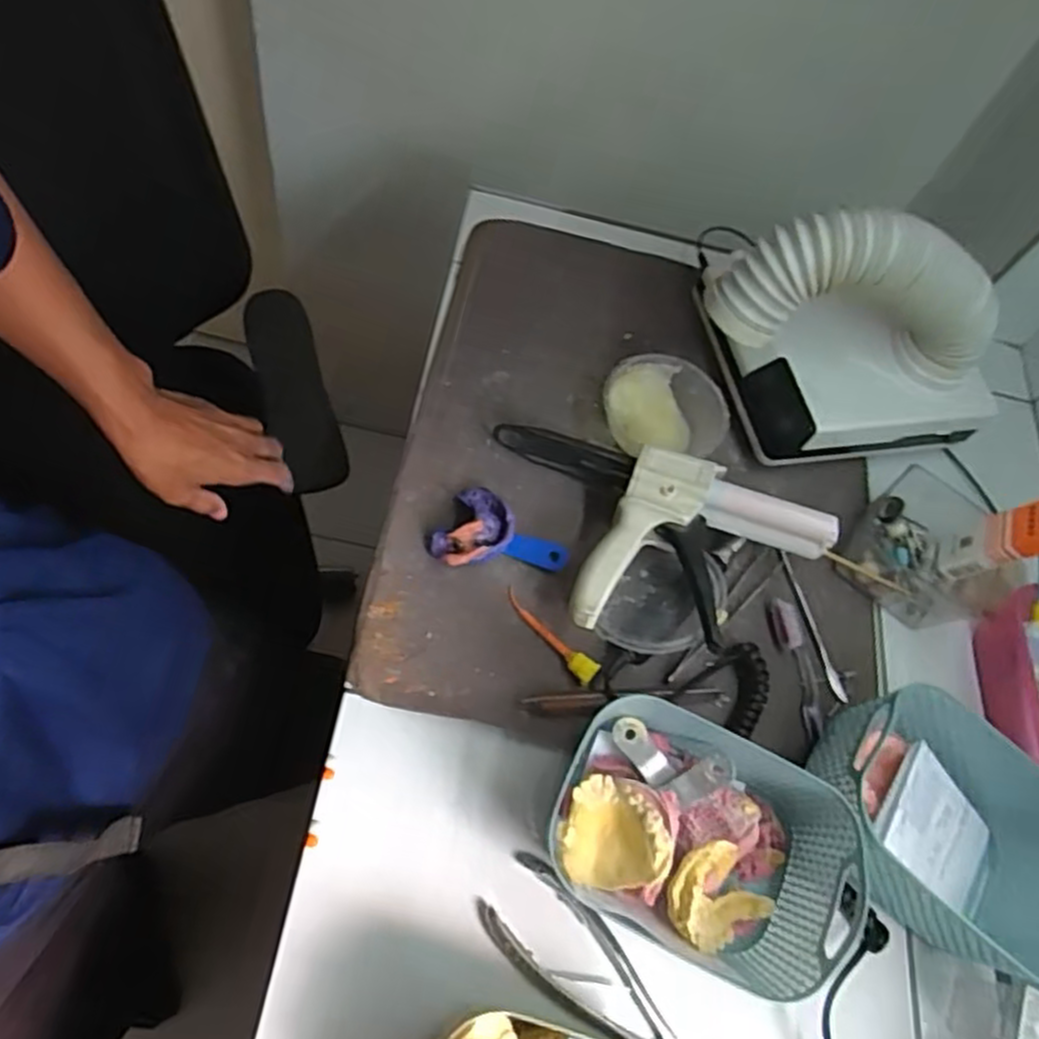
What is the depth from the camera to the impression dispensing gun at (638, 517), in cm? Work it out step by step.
Opposite edges: (492, 433), (837, 542)
Actual size across the view ~ 26.8 cm
Size in pixels = sqrt((837 - 492)**2 + (542 - 433)**2) = 362 px
Focal length ~ 730 px
Depth = focal length * actual size / size in pixels = 730 * 26.8 / 362 = 54.0 cm
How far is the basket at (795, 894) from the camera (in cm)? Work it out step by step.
Opposite edges: (563, 778), (864, 927)
Actual size across the view ~ 20.3 cm
Size in pixels = sqrt((864 - 563)**2 + (927 - 778)**2) = 336 px
Depth = focal length * actual size / size in pixels = 730 * 20.3 / 336 = 44.1 cm
